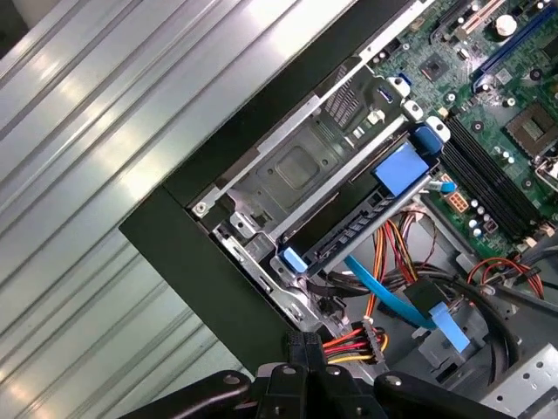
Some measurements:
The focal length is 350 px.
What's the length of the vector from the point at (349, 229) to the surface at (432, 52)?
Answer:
Looks like 232 millimetres.
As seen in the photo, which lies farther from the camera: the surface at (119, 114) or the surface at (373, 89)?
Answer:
It would be the surface at (119, 114).
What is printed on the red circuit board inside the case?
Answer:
The circuit board is actually green, not red, and no printing on it is clear enough to read.
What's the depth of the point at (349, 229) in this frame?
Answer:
211 millimetres.
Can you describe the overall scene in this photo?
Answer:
An open desktop computer case sits on a ridged, silvery surface, showing its green circuit board, metal drive bays and bundles of colourful wires. Blue plastic parts stand out among the components, and a black gripper reaches in from the bottom edge.
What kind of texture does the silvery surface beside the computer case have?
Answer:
It has long, parallel ridges running across it.
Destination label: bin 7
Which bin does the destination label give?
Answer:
Bin 7
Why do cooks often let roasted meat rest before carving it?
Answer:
Resting helps the meat hold on to more of its juices when it is cut.
